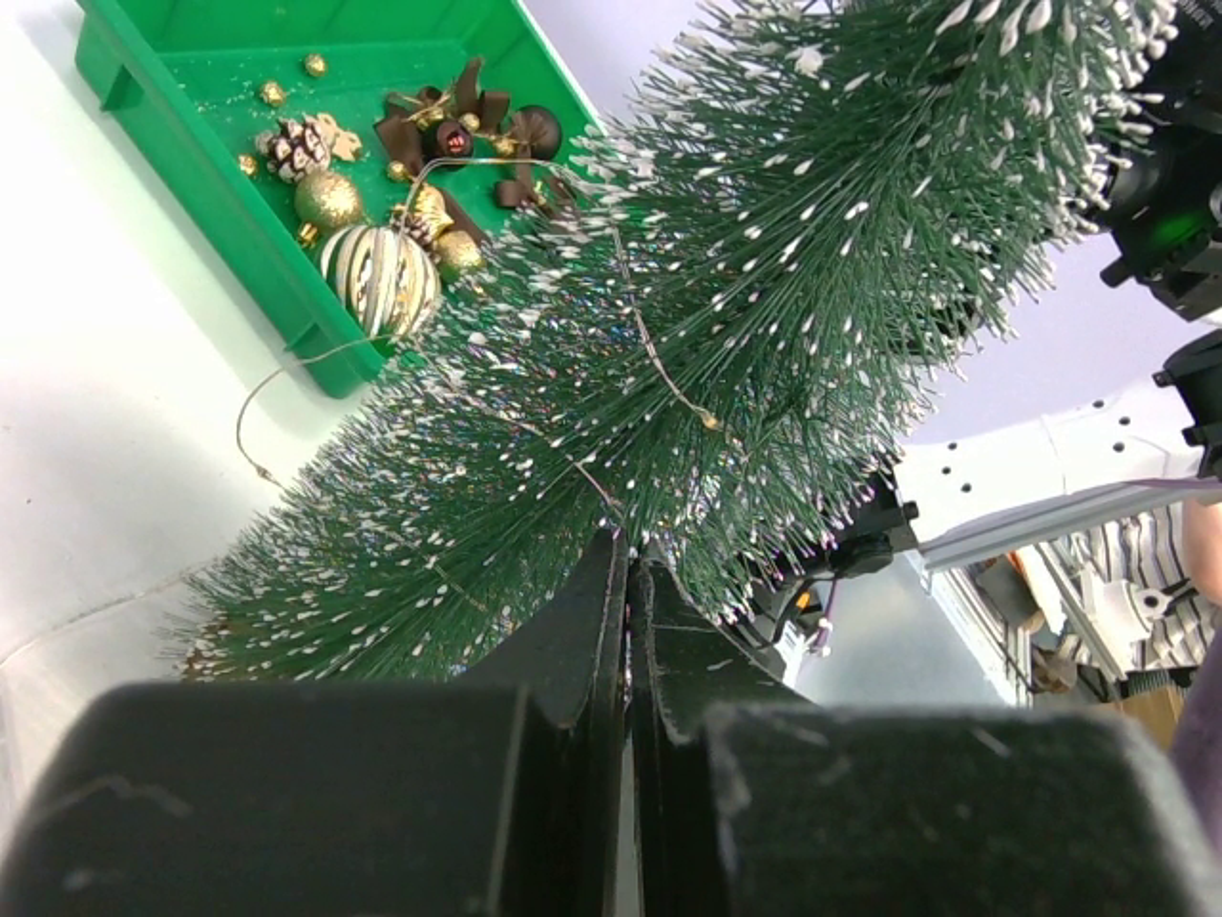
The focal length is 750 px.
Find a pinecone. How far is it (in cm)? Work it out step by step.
Pixel: (294, 151)
Opposite edges: (267, 160), (322, 133)
Size in the image = √((322 - 267)² + (160 - 133)²) = 61 px
Real size ≈ 3.5 cm
Distance from the camera = focal length × real size / size in the image = 750 × 3.5 / 61 = 43.0 cm
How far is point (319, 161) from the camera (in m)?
0.439
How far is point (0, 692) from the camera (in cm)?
27.1
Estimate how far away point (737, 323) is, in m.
0.152
